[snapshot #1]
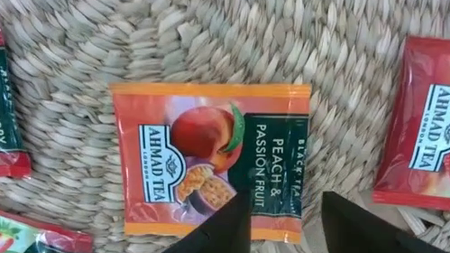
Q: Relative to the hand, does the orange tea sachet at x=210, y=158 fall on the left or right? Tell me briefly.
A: Pretty sure it's left.
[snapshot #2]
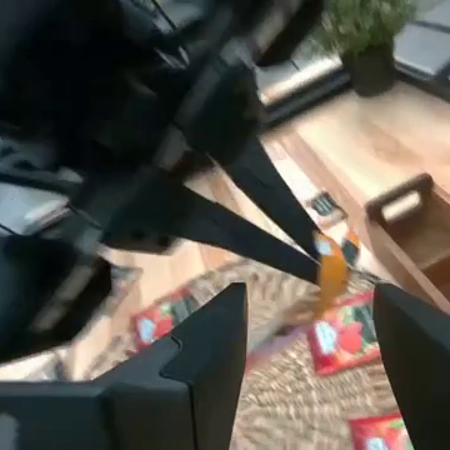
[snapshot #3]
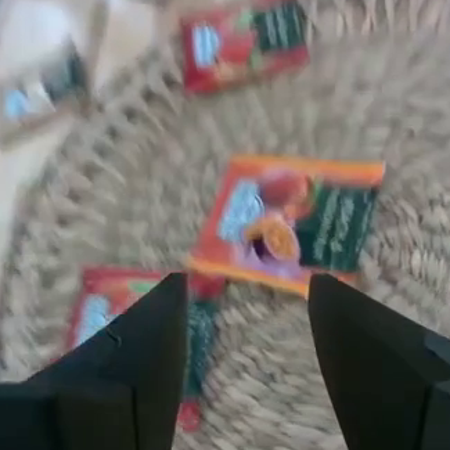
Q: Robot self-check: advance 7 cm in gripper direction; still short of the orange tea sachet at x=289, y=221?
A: yes
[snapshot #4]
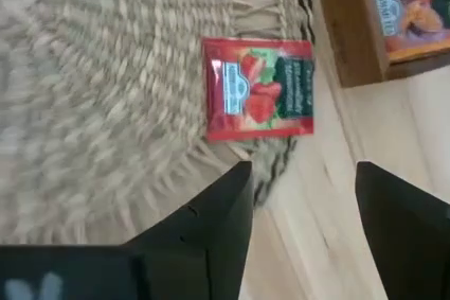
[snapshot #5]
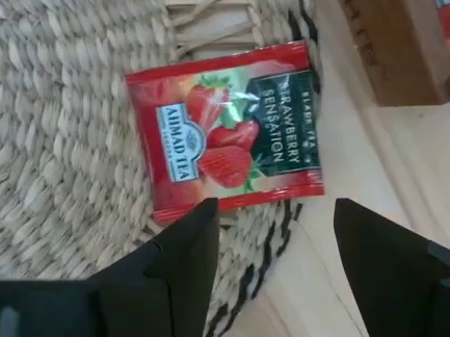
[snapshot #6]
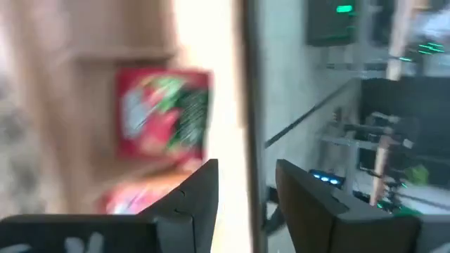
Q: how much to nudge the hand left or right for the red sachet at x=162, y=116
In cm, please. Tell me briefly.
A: Probably 4.9 cm to the left.
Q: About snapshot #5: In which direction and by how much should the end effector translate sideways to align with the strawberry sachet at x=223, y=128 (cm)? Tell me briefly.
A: Roughly 2.0 cm to the left.
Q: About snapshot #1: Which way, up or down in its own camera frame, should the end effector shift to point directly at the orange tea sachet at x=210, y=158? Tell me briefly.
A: In the picture, up.
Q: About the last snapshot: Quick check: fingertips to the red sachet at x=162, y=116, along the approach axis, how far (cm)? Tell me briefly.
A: About 3.6 cm along the axis.
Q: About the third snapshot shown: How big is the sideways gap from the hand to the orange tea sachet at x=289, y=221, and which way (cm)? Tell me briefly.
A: 2.6 cm to the right.
